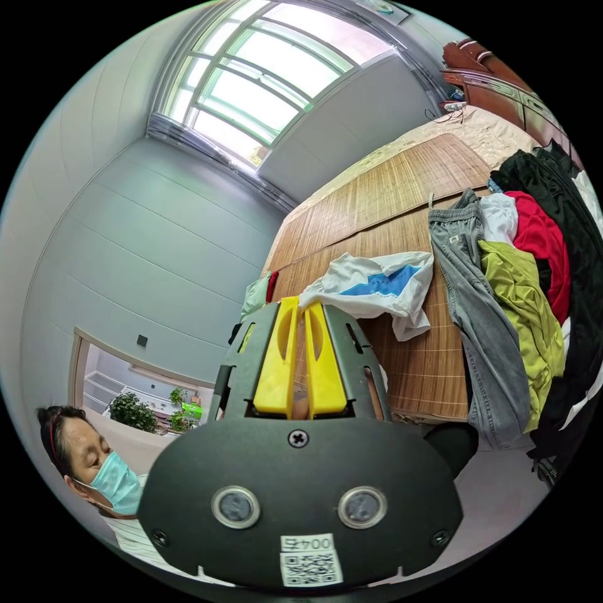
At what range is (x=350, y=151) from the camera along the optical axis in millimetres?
1495

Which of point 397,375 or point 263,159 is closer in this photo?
point 397,375

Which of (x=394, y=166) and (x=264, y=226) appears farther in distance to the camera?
(x=264, y=226)

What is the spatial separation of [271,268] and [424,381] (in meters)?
1.379

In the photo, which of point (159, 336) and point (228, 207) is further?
point (228, 207)

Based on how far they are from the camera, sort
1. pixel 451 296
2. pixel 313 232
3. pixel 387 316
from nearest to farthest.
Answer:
pixel 451 296, pixel 387 316, pixel 313 232

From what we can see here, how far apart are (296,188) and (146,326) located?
2540 mm

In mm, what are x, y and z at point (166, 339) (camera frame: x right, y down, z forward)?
(-1406, 356, 1461)

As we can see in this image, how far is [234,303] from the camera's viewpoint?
6.590 ft

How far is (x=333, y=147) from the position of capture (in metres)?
1.514

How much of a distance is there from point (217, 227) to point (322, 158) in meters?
1.566

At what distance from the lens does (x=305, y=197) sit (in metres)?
2.283

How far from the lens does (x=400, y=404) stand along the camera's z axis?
15.38 inches

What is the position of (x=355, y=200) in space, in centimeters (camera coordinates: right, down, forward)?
(33.1, -65.3, 95.4)

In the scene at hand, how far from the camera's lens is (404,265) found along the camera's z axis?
55.8 centimetres

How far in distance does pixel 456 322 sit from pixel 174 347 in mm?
2114

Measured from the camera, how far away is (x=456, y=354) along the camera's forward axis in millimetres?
333

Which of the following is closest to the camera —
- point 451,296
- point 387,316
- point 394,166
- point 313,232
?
point 451,296

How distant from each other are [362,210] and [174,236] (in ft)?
6.515

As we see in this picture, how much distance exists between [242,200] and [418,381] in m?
2.781

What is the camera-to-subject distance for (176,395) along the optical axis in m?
3.540

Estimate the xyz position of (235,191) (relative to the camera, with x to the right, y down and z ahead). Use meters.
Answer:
(-0.986, -1.666, 2.158)

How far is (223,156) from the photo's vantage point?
5.879 feet
